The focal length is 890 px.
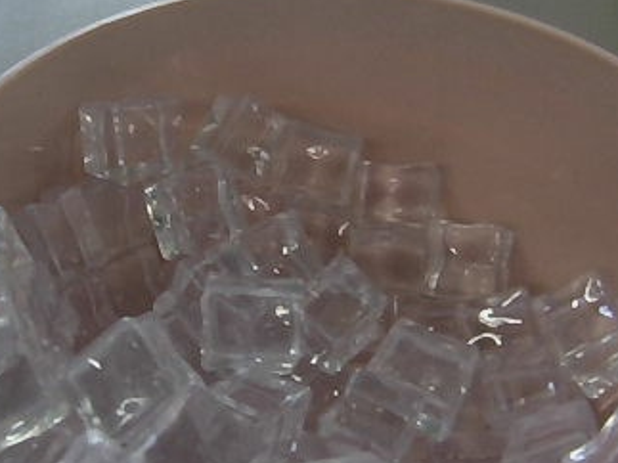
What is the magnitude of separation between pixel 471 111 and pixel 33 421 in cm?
16.5

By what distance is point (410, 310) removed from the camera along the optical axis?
0.858 feet

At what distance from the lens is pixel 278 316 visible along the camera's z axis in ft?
0.764

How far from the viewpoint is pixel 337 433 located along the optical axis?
8.71 inches

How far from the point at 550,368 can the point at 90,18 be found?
0.285 metres

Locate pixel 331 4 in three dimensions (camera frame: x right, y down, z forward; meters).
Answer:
(0.007, -0.067, 0.266)

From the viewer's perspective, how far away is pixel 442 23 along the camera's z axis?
0.869 feet

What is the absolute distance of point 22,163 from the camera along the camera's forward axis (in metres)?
0.229

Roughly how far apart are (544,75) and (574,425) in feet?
0.321

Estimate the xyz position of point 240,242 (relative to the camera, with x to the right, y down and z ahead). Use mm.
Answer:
(-19, 3, 250)

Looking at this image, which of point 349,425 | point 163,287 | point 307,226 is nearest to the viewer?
point 349,425

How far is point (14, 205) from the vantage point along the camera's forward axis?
22.7cm

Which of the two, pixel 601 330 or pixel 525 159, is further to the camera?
pixel 525 159

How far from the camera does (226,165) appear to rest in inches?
10.37

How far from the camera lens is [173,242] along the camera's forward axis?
9.62 inches

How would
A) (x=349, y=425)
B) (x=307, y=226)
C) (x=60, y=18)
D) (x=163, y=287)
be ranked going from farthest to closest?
(x=60, y=18)
(x=307, y=226)
(x=163, y=287)
(x=349, y=425)

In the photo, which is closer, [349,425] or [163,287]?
[349,425]

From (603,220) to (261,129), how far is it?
102mm

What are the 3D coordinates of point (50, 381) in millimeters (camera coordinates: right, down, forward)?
(-51, 30, 173)

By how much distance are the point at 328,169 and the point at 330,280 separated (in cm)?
3.9

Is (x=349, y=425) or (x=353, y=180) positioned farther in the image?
(x=353, y=180)

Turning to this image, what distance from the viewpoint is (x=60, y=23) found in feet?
1.380

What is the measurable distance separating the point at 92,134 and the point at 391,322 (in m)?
0.099
